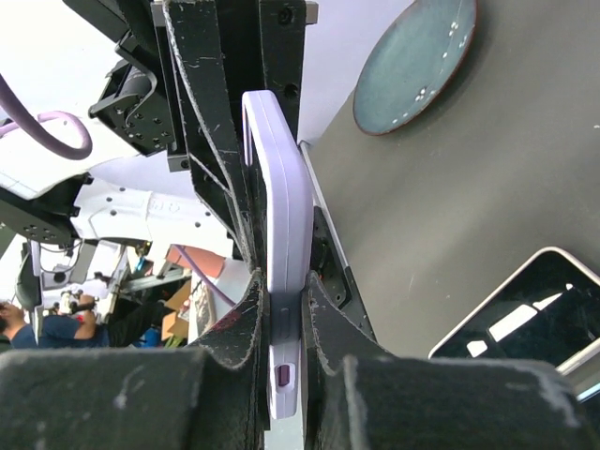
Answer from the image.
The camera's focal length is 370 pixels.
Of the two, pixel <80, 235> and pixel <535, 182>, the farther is pixel <80, 235>.
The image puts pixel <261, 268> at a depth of 6.4 inches.
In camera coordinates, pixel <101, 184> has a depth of 17.7 inches.
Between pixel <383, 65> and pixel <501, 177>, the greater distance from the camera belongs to pixel <383, 65>.
